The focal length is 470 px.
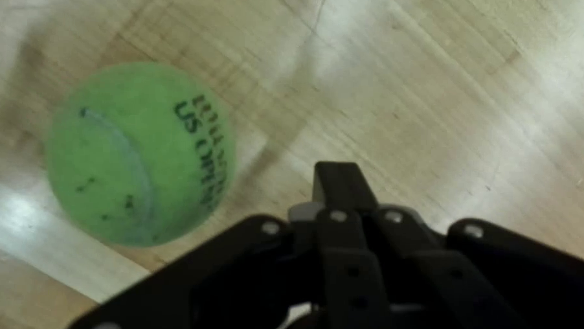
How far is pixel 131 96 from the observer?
0.14 metres

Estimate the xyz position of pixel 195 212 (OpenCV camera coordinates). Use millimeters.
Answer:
(-32, 16, 155)

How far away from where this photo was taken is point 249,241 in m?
0.11

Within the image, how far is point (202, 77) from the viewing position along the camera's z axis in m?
0.20

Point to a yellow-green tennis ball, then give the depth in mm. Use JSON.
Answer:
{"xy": [142, 155], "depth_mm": 138}

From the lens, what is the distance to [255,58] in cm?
19.9

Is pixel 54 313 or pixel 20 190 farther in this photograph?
pixel 54 313

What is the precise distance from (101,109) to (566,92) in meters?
0.21

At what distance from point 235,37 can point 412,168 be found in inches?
4.11

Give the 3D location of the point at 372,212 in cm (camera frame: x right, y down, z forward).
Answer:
(2.2, 1.3, 13.3)

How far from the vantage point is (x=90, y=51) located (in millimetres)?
184

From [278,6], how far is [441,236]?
11.5cm

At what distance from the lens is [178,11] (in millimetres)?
186

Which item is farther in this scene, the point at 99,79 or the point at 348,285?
the point at 99,79

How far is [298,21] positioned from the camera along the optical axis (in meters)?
0.20

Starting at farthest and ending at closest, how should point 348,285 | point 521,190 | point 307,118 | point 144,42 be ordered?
1. point 521,190
2. point 307,118
3. point 144,42
4. point 348,285

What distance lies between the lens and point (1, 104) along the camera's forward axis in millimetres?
183

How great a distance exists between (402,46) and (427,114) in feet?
0.11
